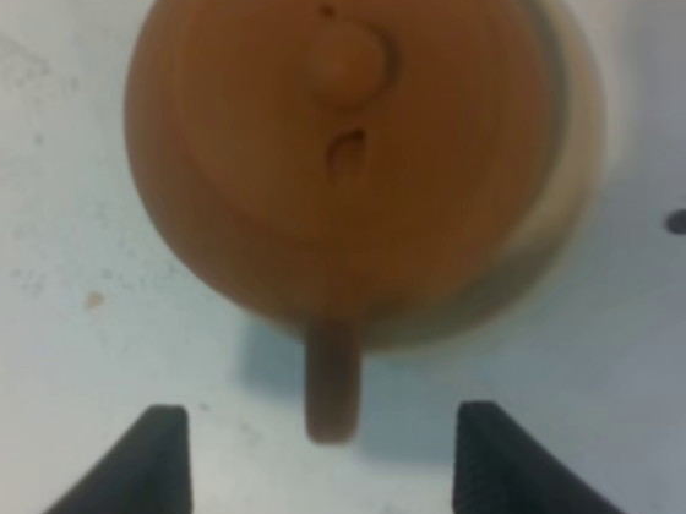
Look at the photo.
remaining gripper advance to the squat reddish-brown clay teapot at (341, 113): 2.6 centimetres.
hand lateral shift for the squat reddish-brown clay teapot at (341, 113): Right 0.6 centimetres.
